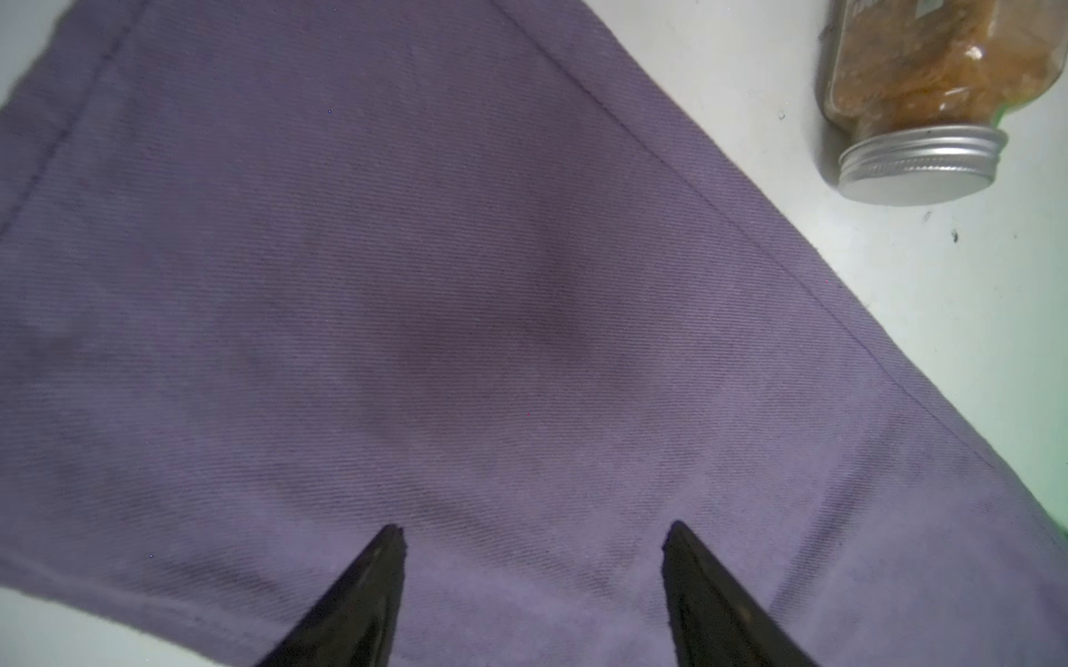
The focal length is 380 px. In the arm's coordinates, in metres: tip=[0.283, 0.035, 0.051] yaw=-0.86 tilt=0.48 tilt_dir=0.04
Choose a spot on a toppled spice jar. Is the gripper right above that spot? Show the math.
Toppled spice jar: at (936, 63)
Spot straight below the gripper: (497, 468)
Offset right in the image ≈ 0.132 m
Offset up in the image ≈ 0.125 m
Image right, in the arm's axes = (cos(yaw), sin(yaw)) = (cos(-0.86), sin(-0.86)) = (0.652, -0.758)
Image up, in the arm's axes = (-sin(yaw), cos(yaw)) = (0.758, 0.652)
Move = offset right × image right + offset up × image up = 0.132 × (0.652, -0.758) + 0.125 × (0.758, 0.652) = (0.181, -0.019) m
Goal = tip + move = (0.283, 0.035) + (0.181, -0.019) = (0.464, 0.016) m
Distance to move = √(0.181² + (-0.019)²) = 0.182 m
Lined up (within 0.02 m)? 0.182 ≥ 0.02, so no
